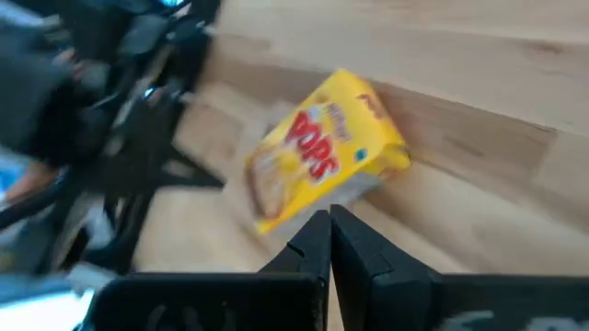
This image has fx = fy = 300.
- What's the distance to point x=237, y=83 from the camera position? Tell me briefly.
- About 385 millimeters.
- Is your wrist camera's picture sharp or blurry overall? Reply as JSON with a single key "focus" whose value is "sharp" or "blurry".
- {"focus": "blurry"}
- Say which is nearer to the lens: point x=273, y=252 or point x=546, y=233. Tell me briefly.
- Point x=546, y=233 sits closer.
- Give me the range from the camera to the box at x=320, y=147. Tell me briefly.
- Roughly 201 millimeters.
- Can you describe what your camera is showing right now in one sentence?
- A yellow box with red lettering that includes the word "POPS" lies on a light wooden surface, with my black gripper at the bottom and some dark, blurry equipment on the left.
